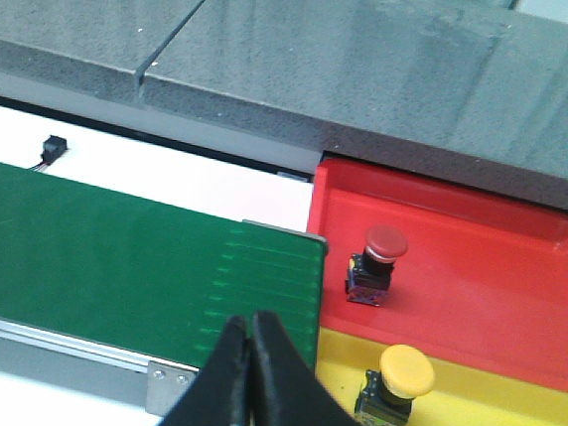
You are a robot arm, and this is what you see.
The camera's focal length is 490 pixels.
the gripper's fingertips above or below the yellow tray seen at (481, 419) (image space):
above
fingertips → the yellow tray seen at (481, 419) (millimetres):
365
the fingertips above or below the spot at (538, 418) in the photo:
above
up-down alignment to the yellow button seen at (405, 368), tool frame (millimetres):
145 down
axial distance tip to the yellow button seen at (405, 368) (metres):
0.184
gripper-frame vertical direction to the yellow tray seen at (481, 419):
down
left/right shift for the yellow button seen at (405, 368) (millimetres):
105 to the right
